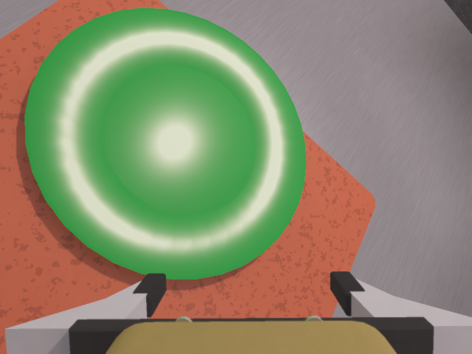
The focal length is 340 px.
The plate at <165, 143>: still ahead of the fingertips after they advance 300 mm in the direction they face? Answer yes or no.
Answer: No
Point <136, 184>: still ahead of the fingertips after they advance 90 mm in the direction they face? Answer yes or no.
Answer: Yes
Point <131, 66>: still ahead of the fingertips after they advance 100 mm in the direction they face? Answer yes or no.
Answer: Yes
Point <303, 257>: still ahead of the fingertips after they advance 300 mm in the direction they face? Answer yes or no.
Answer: No
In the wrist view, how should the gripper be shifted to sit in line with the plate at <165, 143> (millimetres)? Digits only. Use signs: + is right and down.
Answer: (-72, -62)
